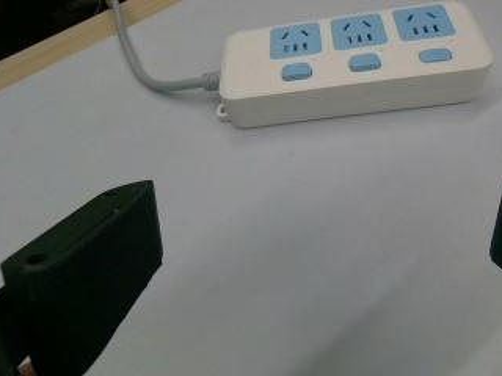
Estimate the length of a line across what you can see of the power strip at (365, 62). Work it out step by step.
True size ≈ 16.5 cm
Endpoints: (222, 80), (488, 47)
Apparent size = sqrt((488 - 222)^2 + (80 - 47)^2) = 268 px
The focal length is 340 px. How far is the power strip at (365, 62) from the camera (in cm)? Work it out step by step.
Distance = focal length * true size / apparent size = 340 * 16.5 / 268 = 20.9 cm
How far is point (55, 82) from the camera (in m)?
0.29
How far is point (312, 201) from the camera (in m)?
0.20
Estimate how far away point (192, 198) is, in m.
0.21
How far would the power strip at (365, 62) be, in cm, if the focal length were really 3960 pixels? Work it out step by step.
Distance = focal length * true size / apparent size = 3960 * 16.5 / 268 = 243.8 cm
